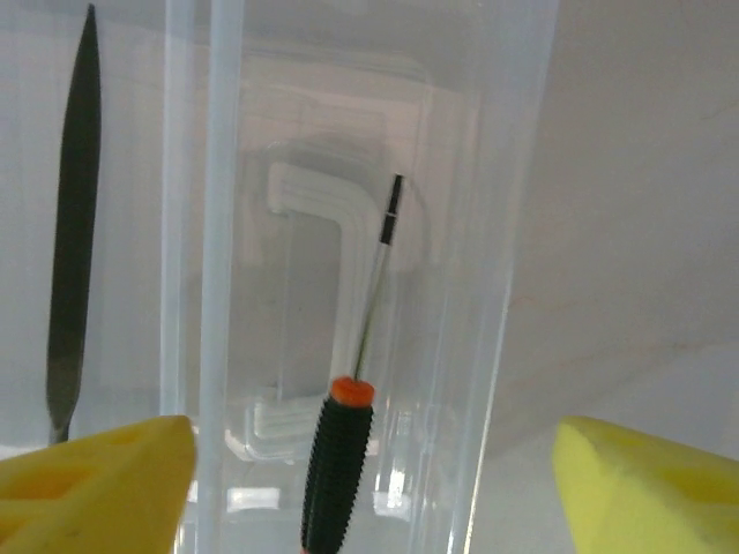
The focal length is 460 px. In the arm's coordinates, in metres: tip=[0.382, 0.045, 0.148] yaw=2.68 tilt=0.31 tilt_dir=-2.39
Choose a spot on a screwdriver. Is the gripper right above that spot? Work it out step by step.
Screwdriver: pixel (340, 461)
Going straight down, the gripper lands at: (366, 407)
Gap right in the picture ~ -0.007 m
Gap up in the picture ~ -0.013 m
Picture right, in the arm's axes = (cos(yaw), sin(yaw)) = (cos(2.68), sin(2.68)) = (-0.895, 0.445)
Picture up, in the arm's axes = (-sin(yaw), cos(yaw)) = (-0.445, -0.895)
Move = gap right * picture right + gap up * picture up = -0.007 * (-0.895, 0.445) + (-0.013) * (-0.445, -0.895) = (0.012, 0.009) m
Target = tip + move = (0.382, 0.045) + (0.012, 0.009) = (0.394, 0.054) m
Length of the move = sqrt(0.012**2 + 0.009**2) = 0.015 m
Lined up (within 0.02 m)? 0.015 < 0.02, so yes
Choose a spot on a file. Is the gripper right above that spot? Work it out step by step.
File: pixel (73, 231)
Going straight down, the gripper lands at: (366, 407)
Gap right in the picture ~ -0.122 m
Gap up in the picture ~ 0.033 m
Picture right, in the arm's axes = (cos(yaw), sin(yaw)) = (cos(2.68), sin(2.68)) = (-0.895, 0.445)
Picture up, in the arm's axes = (-sin(yaw), cos(yaw)) = (-0.445, -0.895)
Move = gap right * picture right + gap up * picture up = -0.122 * (-0.895, 0.445) + 0.033 * (-0.445, -0.895) = (0.095, -0.084) m
Target = tip + move = (0.382, 0.045) + (0.095, -0.084) = (0.477, -0.039) m
Length of the move = sqrt(0.095**2 + (-0.084)**2) = 0.127 m
Lined up (within 0.02 m)? 0.127 >= 0.02, so no
